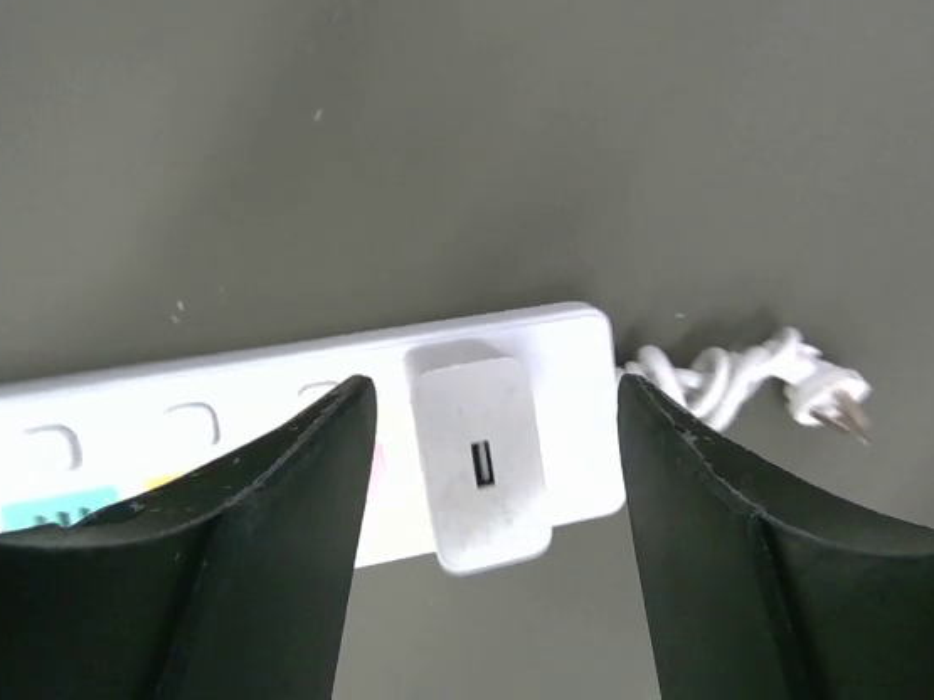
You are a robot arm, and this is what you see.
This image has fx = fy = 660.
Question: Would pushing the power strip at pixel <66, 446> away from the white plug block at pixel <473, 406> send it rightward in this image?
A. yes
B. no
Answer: B. no

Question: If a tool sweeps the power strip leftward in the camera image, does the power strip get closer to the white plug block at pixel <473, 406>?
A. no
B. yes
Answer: A. no

